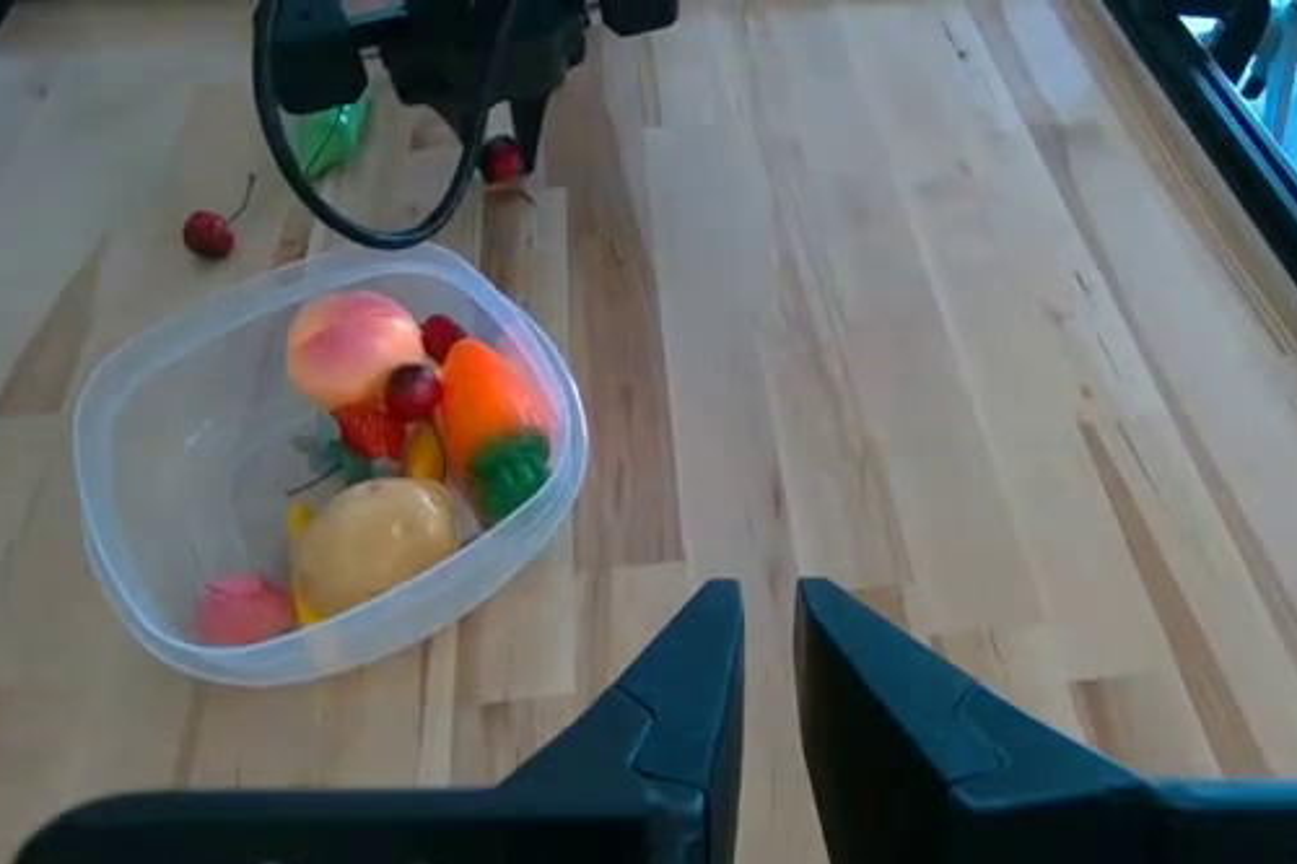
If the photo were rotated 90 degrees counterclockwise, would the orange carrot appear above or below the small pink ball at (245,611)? above
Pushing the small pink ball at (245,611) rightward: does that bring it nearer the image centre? yes
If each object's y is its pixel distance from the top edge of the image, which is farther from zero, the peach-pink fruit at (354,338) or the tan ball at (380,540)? the tan ball
